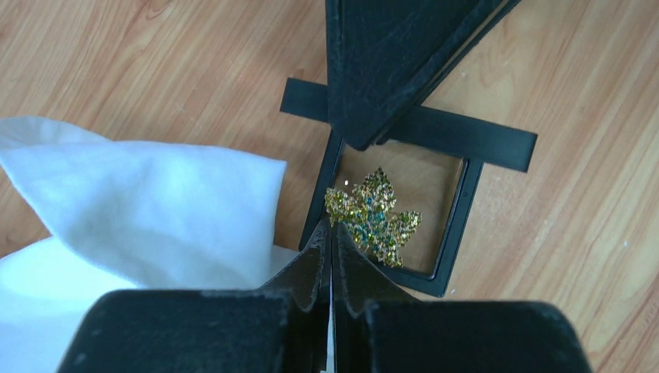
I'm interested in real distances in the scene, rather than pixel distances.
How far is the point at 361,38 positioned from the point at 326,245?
0.066m

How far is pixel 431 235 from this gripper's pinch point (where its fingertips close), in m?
0.049

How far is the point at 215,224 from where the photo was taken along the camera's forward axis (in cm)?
12.1

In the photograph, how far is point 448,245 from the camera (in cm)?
14.4

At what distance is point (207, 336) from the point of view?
0.101 feet

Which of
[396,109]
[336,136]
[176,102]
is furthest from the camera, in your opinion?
[176,102]

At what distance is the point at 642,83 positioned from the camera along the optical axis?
0.154 m

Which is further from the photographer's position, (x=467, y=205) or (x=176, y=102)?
(x=176, y=102)

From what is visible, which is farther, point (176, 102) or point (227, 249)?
point (176, 102)

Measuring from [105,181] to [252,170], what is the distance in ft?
0.158

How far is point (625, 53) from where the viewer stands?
15.6cm

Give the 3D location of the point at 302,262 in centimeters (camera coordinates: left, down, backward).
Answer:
(1.0, 2.1, -9.8)

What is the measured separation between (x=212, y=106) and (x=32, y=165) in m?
0.096

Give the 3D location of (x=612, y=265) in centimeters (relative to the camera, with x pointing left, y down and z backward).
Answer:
(-12.5, 3.4, -14.9)

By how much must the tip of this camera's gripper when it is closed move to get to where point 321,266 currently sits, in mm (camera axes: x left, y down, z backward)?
(3, 4, 55)

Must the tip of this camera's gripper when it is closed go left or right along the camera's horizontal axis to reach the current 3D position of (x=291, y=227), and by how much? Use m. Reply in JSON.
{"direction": "left", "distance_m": 0.021}

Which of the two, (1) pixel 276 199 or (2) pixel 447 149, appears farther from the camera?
(1) pixel 276 199

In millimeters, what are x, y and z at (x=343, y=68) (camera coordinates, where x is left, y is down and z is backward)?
(-2, -29, -80)

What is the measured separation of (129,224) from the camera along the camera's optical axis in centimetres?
10.4

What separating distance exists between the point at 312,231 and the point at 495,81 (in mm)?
115

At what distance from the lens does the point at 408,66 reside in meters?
0.076

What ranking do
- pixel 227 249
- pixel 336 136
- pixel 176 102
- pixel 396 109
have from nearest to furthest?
1. pixel 396 109
2. pixel 227 249
3. pixel 336 136
4. pixel 176 102

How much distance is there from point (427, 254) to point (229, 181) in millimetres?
97

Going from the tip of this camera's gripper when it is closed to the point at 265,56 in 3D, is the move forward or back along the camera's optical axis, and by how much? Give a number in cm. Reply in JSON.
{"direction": "forward", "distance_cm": 3.2}

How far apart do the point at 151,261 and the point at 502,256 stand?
5.75 inches

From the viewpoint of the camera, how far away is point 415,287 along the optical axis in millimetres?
149

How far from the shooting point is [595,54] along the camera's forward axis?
0.158 metres
